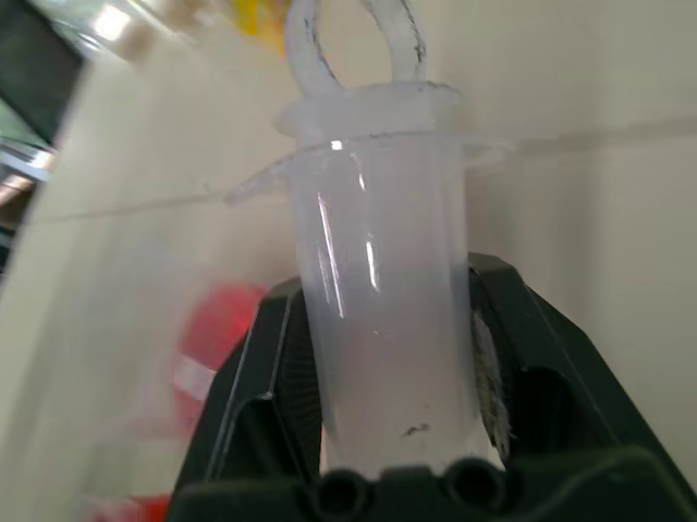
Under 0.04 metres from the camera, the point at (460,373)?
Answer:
No.
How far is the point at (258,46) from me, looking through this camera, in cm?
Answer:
Roughly 34.4 centimetres from the viewpoint.
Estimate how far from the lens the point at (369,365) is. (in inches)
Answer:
The depth is 3.0 inches.
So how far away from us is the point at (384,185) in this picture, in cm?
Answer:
The depth is 7.3 centimetres.
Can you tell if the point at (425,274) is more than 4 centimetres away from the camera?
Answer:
Yes.
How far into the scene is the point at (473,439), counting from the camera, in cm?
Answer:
Estimated at 8.0 centimetres.
